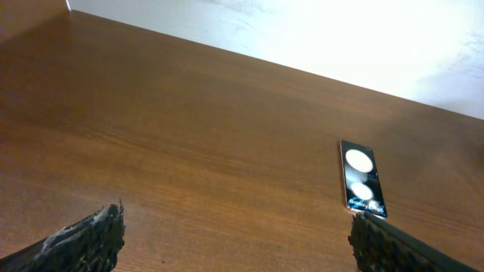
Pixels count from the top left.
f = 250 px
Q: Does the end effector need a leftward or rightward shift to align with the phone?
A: right
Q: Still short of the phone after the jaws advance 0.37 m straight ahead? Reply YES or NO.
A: NO
